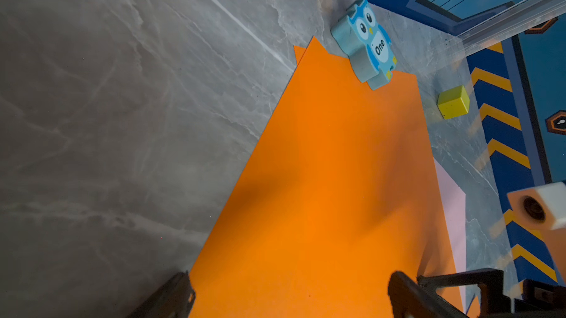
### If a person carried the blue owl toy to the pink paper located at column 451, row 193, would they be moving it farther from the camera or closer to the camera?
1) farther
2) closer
1

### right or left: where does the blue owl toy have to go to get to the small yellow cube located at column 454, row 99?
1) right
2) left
1

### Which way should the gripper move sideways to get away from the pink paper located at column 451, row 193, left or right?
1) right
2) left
2

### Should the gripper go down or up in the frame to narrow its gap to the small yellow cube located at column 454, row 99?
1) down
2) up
2

